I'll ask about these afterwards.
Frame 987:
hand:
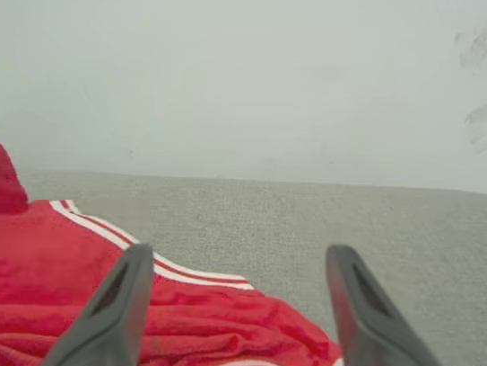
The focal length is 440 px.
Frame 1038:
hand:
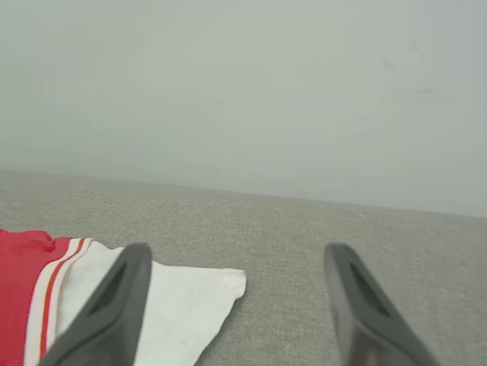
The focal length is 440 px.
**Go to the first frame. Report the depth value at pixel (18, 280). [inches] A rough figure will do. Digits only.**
9

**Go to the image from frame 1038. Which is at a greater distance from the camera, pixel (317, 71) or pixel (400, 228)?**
pixel (317, 71)

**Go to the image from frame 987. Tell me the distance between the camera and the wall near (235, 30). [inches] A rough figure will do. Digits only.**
22

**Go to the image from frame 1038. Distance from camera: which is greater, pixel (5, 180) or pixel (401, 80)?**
pixel (401, 80)

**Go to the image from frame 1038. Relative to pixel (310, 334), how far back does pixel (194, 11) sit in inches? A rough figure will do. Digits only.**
12

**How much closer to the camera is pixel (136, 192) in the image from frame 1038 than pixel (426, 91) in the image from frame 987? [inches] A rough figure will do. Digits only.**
6

